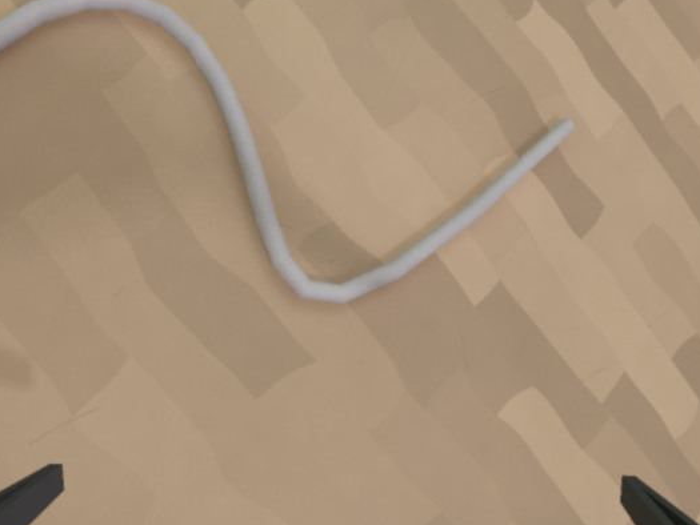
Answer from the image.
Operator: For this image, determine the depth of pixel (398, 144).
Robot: Around 19.9 cm.
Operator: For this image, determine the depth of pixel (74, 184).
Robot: Around 16.3 cm.
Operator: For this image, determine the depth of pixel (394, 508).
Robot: Around 17.4 cm.
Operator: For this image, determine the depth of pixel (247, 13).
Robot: Around 19.0 cm.
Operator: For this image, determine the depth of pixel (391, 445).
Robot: Around 17.7 cm.
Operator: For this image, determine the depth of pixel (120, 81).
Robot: Around 17.2 cm.
